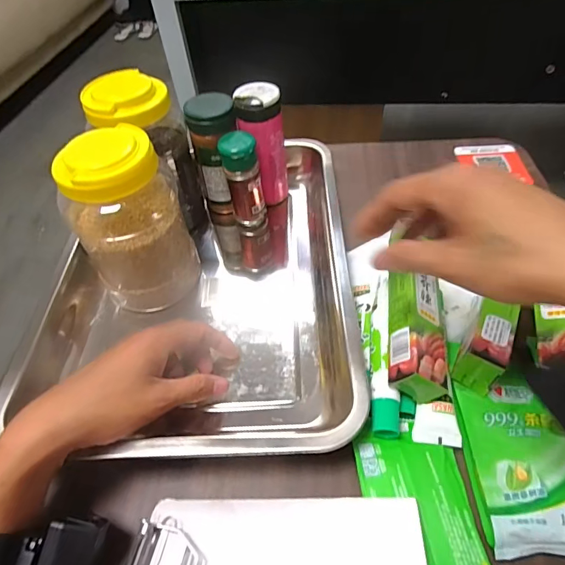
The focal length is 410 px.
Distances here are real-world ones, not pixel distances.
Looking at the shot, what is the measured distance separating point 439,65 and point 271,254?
911mm

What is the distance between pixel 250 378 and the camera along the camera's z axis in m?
0.371

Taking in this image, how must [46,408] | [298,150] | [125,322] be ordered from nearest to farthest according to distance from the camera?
[46,408]
[125,322]
[298,150]

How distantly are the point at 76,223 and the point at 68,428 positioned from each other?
19.7 cm

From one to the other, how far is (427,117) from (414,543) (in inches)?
48.91

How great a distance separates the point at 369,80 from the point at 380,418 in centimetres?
115.7

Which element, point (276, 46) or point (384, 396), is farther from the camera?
point (276, 46)

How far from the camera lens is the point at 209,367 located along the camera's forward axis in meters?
0.375

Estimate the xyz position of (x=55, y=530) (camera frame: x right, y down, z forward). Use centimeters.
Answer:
(-13.9, 15.2, 25.2)

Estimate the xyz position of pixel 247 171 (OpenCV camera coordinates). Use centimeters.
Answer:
(-3.8, -12.2, 45.2)

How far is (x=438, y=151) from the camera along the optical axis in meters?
0.584

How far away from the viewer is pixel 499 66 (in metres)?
1.069

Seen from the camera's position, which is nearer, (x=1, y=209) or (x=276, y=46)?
(x=276, y=46)

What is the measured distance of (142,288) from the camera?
40.6 cm

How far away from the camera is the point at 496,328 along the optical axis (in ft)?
1.077

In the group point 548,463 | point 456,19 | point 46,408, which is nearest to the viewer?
point 46,408

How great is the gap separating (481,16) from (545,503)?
1153 mm

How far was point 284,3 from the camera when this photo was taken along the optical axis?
1067 mm

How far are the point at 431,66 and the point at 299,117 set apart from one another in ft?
1.327

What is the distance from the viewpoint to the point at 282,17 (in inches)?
43.04

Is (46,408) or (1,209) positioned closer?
(46,408)

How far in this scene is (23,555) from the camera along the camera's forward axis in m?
0.251

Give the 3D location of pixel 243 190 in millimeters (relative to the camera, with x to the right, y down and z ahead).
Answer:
(-45, -105, 468)
